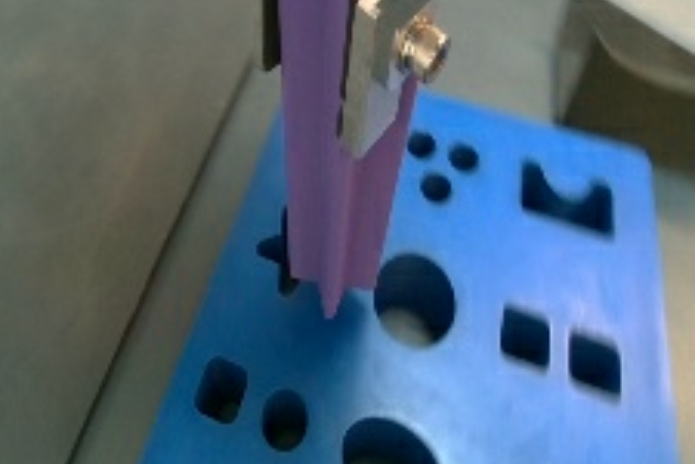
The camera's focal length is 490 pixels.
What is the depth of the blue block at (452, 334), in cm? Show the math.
True span ≈ 23.6 cm
Endpoints: (193, 334), (662, 334)
Apparent span = 662 - 193 = 469 px
Depth = focal length × true span / apparent span = 490 × 23.6 / 469 = 24.7 cm
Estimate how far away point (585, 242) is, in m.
0.26
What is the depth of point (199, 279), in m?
0.32
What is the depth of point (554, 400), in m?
0.23
